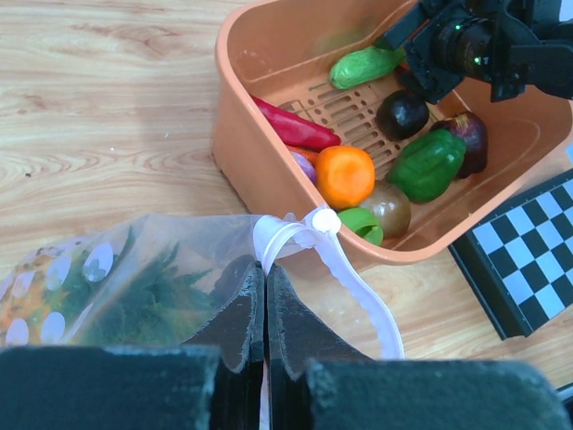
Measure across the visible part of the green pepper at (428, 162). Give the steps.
Actual size ≈ 6.6 cm
Endpoints: (408, 145), (450, 181)
Size in pixels = √((450 - 408)² + (181 - 145)²) = 55 px
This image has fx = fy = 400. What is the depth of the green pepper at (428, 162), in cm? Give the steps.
Depth = focal length × actual size / size in pixels = 400 × 6.6 / 55 = 48.0 cm
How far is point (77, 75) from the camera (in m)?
0.470
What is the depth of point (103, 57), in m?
0.489
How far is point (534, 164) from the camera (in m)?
0.398
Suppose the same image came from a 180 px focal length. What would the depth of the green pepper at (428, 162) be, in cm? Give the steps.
Depth = focal length × actual size / size in pixels = 180 × 6.6 / 55 = 21.6 cm
